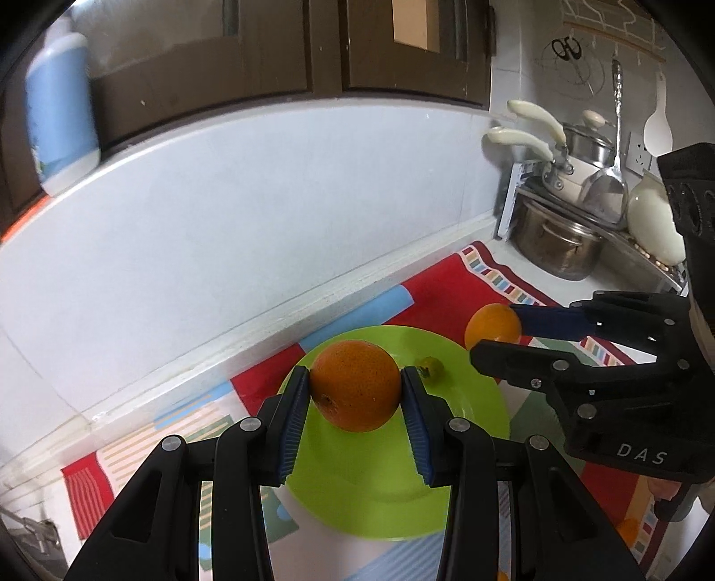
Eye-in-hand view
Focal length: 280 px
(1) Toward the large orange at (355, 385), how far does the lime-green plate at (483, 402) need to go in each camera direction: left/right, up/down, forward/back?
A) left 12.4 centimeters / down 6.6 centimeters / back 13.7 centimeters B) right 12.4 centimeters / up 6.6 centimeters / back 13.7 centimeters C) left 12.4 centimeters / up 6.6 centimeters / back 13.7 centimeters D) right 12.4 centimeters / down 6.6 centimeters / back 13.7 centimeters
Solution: C
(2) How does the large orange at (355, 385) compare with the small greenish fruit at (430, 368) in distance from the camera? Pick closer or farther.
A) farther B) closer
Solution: B
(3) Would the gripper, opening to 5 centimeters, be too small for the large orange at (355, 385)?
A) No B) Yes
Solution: A
